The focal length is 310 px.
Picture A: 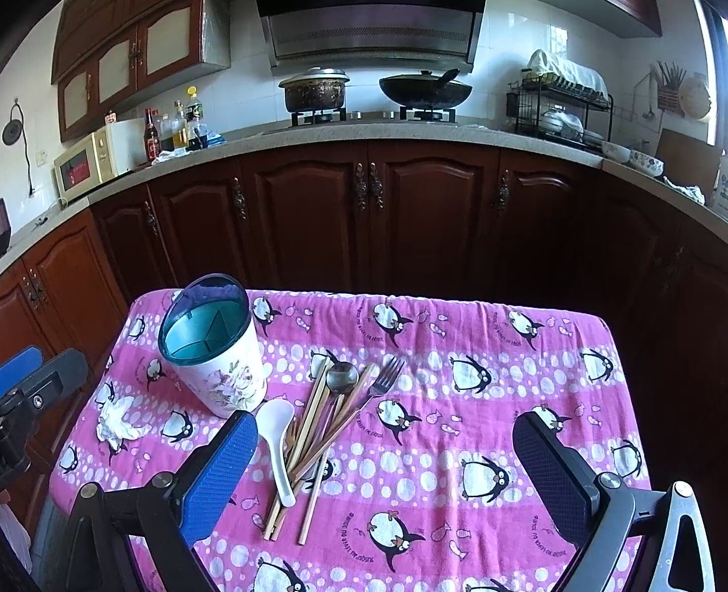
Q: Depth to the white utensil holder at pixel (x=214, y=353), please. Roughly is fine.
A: 281 millimeters
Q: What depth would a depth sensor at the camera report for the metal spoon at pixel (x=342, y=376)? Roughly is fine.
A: 365 millimeters
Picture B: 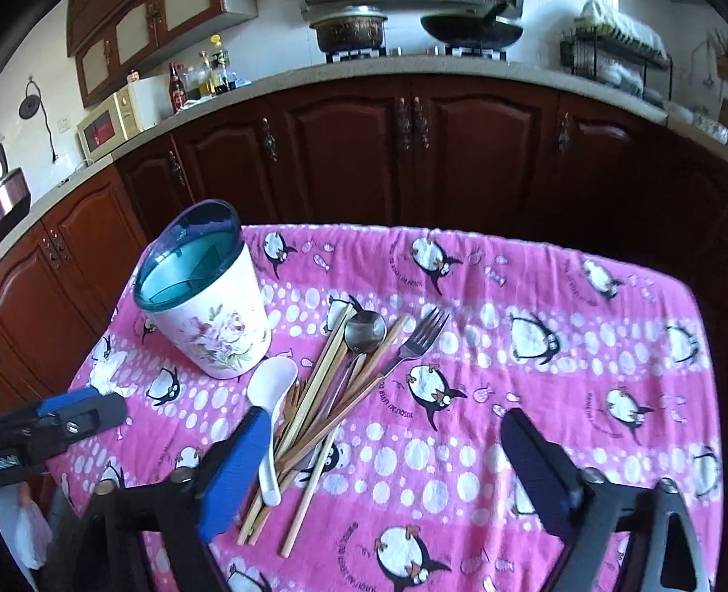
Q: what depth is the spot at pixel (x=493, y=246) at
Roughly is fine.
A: 302 millimeters
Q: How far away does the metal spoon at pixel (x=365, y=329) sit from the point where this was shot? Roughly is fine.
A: 280 millimeters
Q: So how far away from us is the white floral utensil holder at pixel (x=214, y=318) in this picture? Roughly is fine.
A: 230 millimeters
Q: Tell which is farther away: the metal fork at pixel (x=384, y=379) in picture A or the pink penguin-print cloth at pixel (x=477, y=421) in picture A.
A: the metal fork
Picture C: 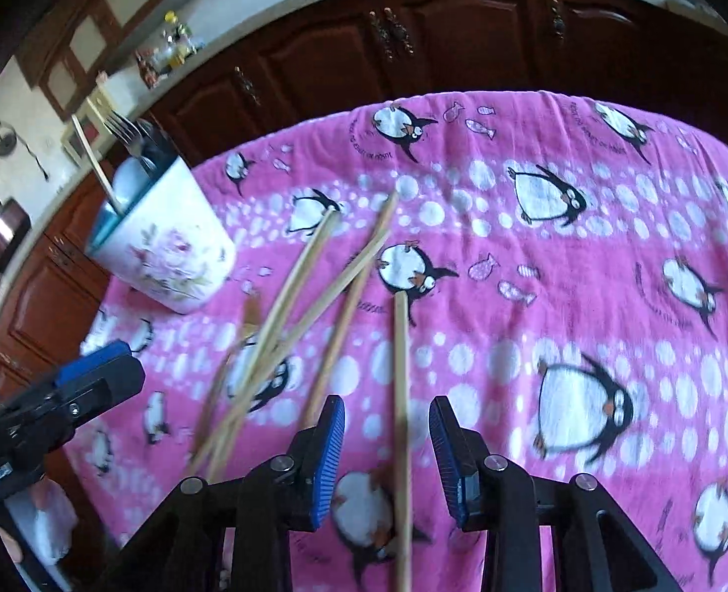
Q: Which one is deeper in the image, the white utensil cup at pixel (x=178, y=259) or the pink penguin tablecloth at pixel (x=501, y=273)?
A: the white utensil cup
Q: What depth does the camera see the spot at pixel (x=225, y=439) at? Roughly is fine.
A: 162 millimeters
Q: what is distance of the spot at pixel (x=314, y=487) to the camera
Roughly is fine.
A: 68 millimeters
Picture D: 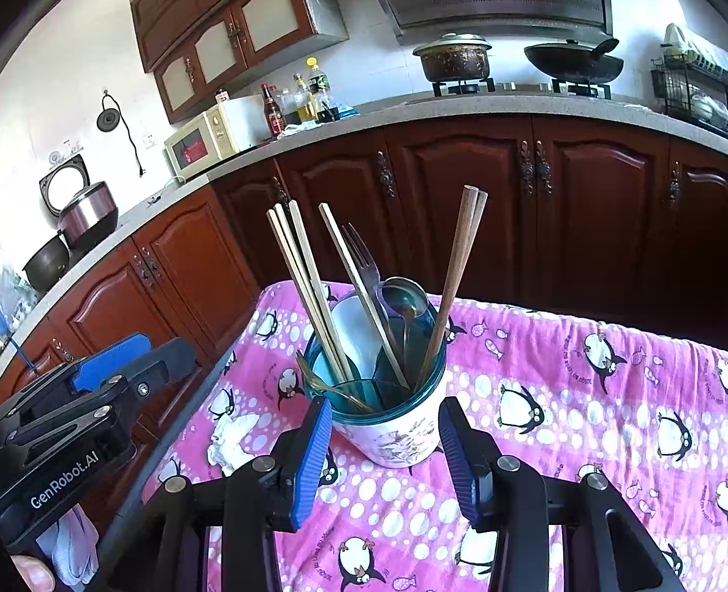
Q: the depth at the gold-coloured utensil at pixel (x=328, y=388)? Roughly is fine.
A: 247 millimeters
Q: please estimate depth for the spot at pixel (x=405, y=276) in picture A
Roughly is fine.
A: 1069 millimeters
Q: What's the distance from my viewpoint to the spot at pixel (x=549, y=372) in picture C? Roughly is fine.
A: 122 millimeters
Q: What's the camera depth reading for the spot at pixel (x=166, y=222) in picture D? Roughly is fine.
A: 983 millimeters
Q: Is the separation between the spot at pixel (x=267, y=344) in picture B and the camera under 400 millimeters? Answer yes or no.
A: yes
